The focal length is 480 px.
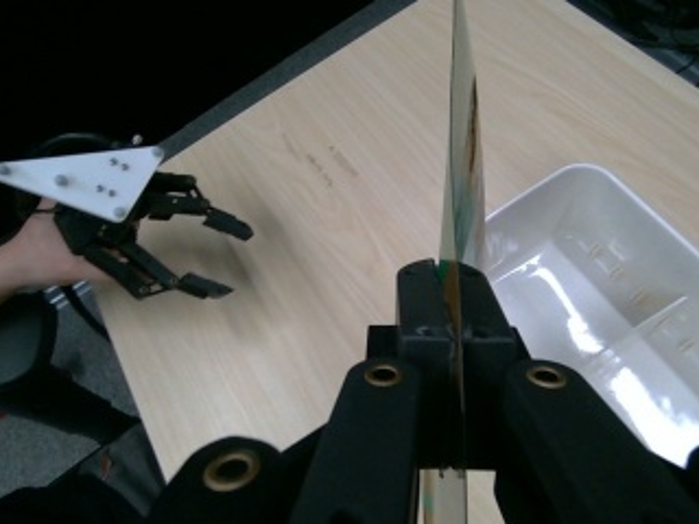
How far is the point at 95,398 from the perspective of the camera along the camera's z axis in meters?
0.619

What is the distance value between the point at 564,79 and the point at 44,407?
2.164 ft

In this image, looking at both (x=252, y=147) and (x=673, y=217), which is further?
(x=252, y=147)

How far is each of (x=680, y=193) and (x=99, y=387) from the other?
4.199ft

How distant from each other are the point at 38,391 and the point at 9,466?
34.53 inches

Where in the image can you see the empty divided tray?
(584,180)

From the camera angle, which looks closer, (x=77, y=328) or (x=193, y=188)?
(x=193, y=188)

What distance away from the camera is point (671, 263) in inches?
12.04

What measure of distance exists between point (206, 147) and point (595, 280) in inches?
16.94

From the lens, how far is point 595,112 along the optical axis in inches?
17.56

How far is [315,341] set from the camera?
0.424 meters

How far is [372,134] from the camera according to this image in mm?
501

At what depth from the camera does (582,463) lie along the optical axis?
5.2 centimetres

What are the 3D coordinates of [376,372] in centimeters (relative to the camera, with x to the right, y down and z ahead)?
(0.4, 1.7, 7.3)

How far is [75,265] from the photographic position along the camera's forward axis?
397mm

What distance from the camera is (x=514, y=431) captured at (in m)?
0.064

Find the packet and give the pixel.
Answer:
(466, 164)

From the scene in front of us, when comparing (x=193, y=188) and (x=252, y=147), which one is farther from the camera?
(x=252, y=147)

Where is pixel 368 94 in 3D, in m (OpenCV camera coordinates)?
(0.022, -0.185, 0.526)
